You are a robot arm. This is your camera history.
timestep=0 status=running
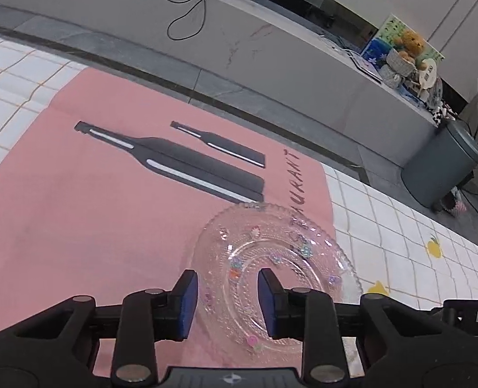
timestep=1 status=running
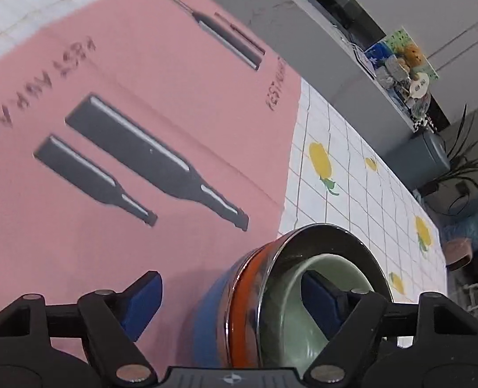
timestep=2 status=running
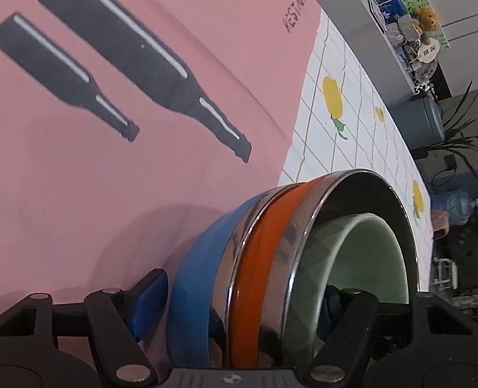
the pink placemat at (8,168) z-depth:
10.9 cm.
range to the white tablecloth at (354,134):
37.6 cm.
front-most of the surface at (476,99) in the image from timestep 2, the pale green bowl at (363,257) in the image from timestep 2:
The pale green bowl at (363,257) in the image from timestep 2.
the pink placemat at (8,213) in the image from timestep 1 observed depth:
15.6 cm.
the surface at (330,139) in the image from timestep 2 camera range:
32.0 cm.
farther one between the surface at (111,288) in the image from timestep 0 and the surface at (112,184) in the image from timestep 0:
The surface at (112,184) in the image from timestep 0.
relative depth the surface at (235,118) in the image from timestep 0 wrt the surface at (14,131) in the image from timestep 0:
90.9 cm.
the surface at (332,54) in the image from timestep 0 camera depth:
120.7 cm.
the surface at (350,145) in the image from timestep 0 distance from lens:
141.1 cm.
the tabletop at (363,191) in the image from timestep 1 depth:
47.6 cm.
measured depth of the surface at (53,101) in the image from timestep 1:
20.7 cm.
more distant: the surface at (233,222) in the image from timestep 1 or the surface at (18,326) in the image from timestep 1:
The surface at (233,222) in the image from timestep 1.
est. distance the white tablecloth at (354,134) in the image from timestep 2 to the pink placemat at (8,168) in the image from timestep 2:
35.8 cm.
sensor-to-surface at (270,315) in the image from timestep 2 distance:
9.5 cm.
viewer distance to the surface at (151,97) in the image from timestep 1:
27.4 cm.
